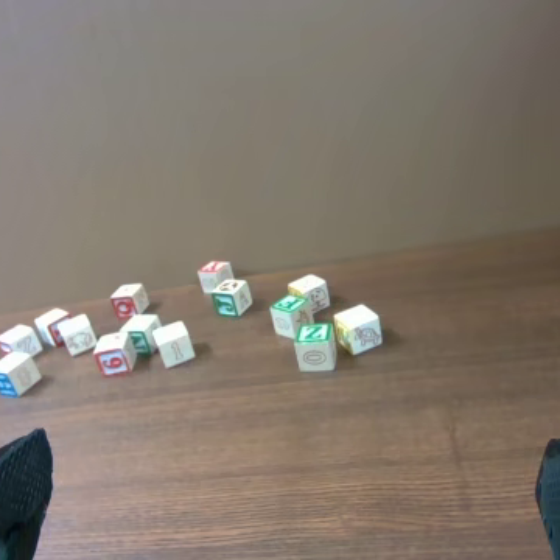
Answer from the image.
**Question:** Given the fingertips' 12 inches straight-line range, does the mostly plain white cube at 173,343 lie in range?
**Answer:** No

**Question:** Would the gripper's fingertips be past the red-printed cube at 115,357 after a 7 inches push forward?
**Answer:** No

**Question:** Is the red-printed cube at 115,357 to the left or right of the gripper in the image?
**Answer:** Left

